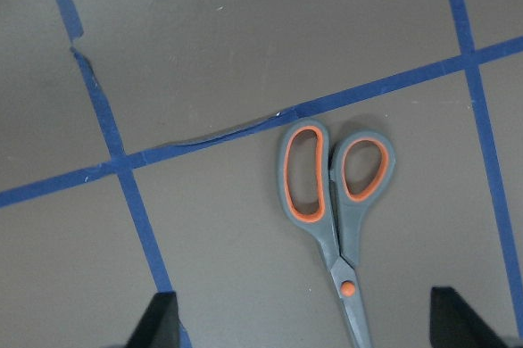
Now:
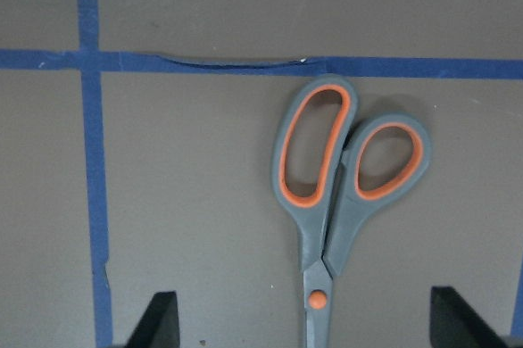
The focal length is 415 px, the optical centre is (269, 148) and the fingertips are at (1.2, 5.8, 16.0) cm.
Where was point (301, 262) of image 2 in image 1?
[325, 264]
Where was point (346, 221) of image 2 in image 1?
[349, 222]
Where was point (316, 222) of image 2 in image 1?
[327, 230]
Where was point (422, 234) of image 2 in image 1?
[410, 212]
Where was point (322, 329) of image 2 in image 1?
[359, 311]
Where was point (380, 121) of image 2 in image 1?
[349, 141]
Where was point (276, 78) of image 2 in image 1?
[262, 133]
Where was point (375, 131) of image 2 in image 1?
[348, 149]
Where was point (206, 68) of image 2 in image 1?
[208, 142]
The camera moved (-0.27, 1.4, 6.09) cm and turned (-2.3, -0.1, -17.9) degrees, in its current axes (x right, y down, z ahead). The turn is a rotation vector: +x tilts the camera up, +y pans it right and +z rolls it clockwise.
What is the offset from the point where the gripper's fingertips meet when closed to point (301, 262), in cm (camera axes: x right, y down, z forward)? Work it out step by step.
Match in image 1: (325, 264)
Lens distortion: small
With the camera's turn undone = (325, 264) rotated by (2.3, 0.1, 17.9) degrees = (290, 258)
Parallax in x = 290 − 301 = -11 px
Pixels from centre = 290 − 269 = 21 px
Depth = (focal length × move right − pixels from centre × move ahead) ÷ parallax = (415 × (-0.27) − 21 × 6.09) ÷ (-11) = (-112.05 − 127.89) ÷ (-11) = -239.94 ÷ (-11) = 21.8 cm
Right of the camera = (x − centre x) × depth ÷ focal length = (301 − 269) × 21.8 ÷ 415 = 1.7 cm
Down from the camera = (y − centre y) × depth ÷ focal length = (262 − 148) × 21.8 ÷ 415 = 6.0 cm
From the fingertips = (right, down, depth) − fingertips = (1.7, 6.0, 21.8) − (1.2, 5.8, 16.0) = (0.5, 0.2, 5.8) cm
If I closed now, would that point be between the fingertips? no
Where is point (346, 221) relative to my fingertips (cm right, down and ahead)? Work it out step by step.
Match in image 1: (349, 222)
Lens distortion: small
With the camera's turn undone = (349, 222) rotated by (2.3, 0.1, 17.9) degrees = (325, 226)
Parallax in x = 325 − 346 = -21 px
Pixels from centre = 325 − 269 = 56 px
Depth = (focal length × move right − pixels from centre × move ahead) ÷ parallax = (415 × (-0.27) − 56 × 6.09) ÷ (-21) = (-112.05 − 341.04) ÷ (-21) = -453.09 ÷ (-21) = 21.6 cm
Right of the camera = (x − centre x) × depth ÷ focal length = (346 − 269) × 21.6 ÷ 415 = 4.0 cm
Down from the camera = (y − centre y) × depth ÷ focal length = (221 − 148) × 21.6 ÷ 415 = 3.8 cm
From the fingertips = (right, down, depth) − fingertips = (4.0, 3.8, 21.6) − (1.2, 5.8, 16.0) = (2.8, -2.0, 5.6) cm
If I closed now, would that point be between the fingertips? no
